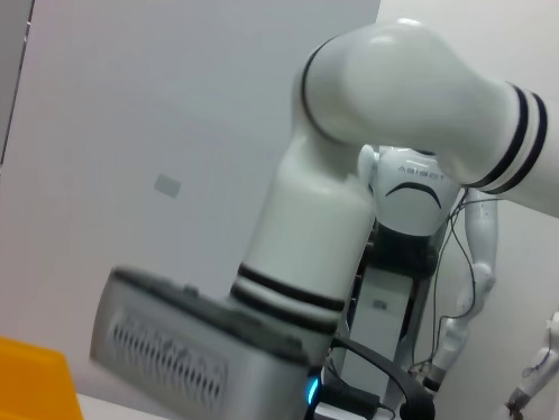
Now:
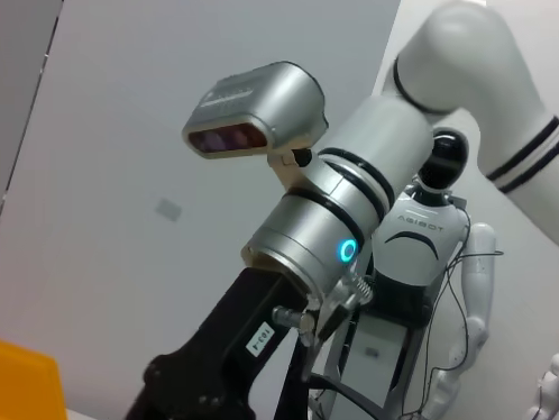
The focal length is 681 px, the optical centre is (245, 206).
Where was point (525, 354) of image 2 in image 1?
[532, 295]
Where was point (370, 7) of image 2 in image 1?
out of view
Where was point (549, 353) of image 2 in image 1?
[557, 293]
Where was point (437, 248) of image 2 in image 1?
[439, 197]
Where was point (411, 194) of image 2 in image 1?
[407, 147]
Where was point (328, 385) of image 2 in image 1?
[339, 344]
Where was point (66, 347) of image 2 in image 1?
[74, 332]
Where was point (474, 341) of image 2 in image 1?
[481, 287]
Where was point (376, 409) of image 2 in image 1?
[388, 363]
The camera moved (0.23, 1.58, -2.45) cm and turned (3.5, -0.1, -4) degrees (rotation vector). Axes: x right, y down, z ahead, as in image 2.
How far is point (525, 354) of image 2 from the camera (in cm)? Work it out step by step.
Same point in image 1: (532, 295)
Lens distortion: small
Without the rotation = (532, 295) rotated by (-3.5, 0.1, 4) degrees = (528, 358)
Shift in y = 358 − 354 = 4 px, too small to triangulate
Depth by eye ≈ 269.0 cm
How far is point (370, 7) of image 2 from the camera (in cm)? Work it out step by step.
Same point in image 1: out of view, so can't triangulate
Depth by eye ≈ 84.5 cm
